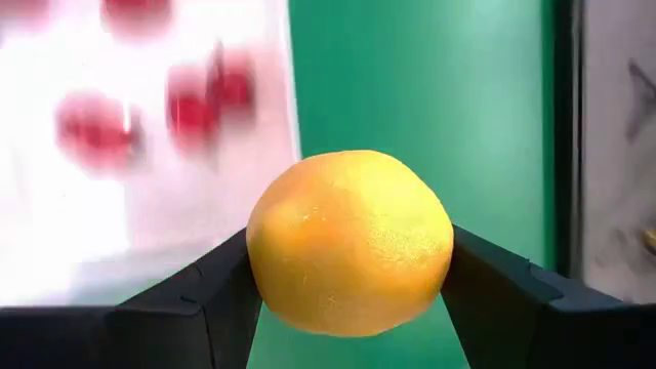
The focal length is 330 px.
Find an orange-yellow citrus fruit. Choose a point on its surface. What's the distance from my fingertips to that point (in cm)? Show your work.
Where the fingertips would meet: at (358, 242), depth ≈ 10.9 cm
Orange-yellow citrus fruit: at (350, 234), depth ≈ 7.8 cm
Ahead = object depth - fingertip depth = 7.8 - 10.9 = -3.1 cm
Right of the fingertips ≈ -0.5 cm
Down from the fingertips ≈ -0.7 cm
Distance = √(ahead² + right² + down²) = √((-3.1)² + (-0.5)² + (-0.7)²) = 3.2 cm
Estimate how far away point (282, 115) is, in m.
0.223
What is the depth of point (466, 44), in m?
0.281
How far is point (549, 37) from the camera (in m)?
0.317
